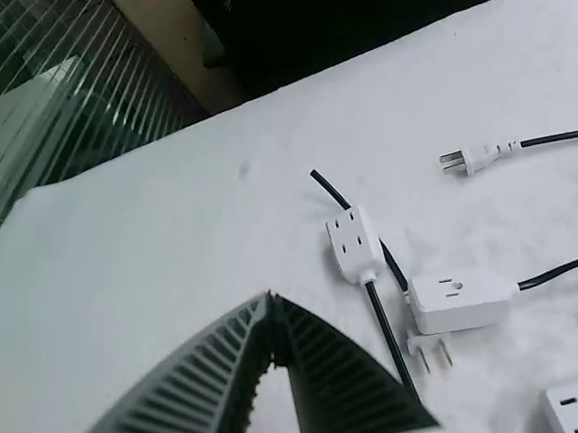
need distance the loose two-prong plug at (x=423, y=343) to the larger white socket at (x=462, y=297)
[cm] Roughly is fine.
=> 4
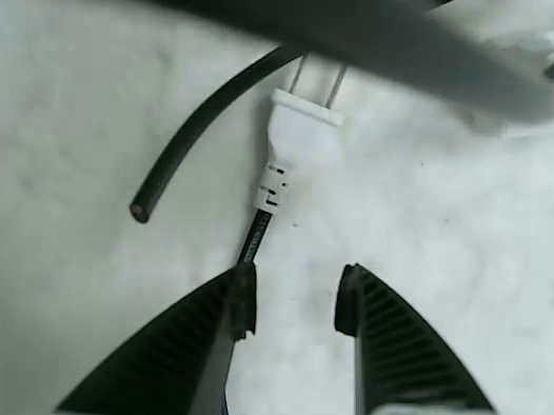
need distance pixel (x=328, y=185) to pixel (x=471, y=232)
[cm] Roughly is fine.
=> 5
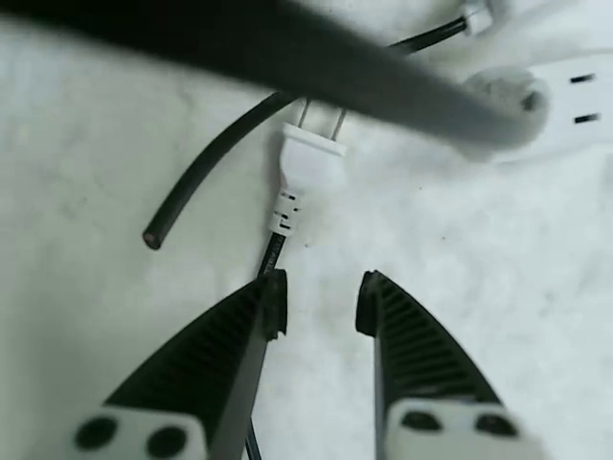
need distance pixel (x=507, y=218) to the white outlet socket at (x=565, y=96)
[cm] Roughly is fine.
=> 5
